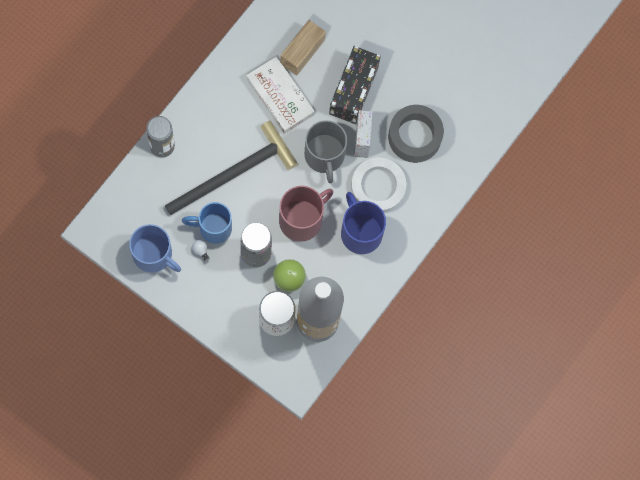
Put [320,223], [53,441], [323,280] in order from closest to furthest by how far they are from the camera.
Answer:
[323,280]
[320,223]
[53,441]

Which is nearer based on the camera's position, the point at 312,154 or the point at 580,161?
the point at 312,154

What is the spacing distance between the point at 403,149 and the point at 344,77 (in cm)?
19.6

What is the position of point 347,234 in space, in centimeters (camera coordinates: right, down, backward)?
(5.6, -1.1, -372.5)

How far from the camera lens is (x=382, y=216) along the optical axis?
3752mm

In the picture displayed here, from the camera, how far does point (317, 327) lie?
3621 millimetres

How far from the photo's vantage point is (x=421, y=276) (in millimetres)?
4597

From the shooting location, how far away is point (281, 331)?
3728 mm

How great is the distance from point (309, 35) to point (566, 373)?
121.0 centimetres

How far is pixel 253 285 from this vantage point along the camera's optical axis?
3.798 metres

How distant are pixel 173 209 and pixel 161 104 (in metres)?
0.925

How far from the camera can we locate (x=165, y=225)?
12.540 feet

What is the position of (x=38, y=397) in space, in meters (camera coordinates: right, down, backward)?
(-0.696, 0.390, -4.491)

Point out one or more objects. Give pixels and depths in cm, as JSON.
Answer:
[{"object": "hammer", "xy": [239, 168], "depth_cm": 383.1}]

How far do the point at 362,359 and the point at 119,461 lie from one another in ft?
2.140

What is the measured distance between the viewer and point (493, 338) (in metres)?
4.566

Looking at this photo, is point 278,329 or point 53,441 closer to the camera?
point 278,329

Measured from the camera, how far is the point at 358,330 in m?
3.783
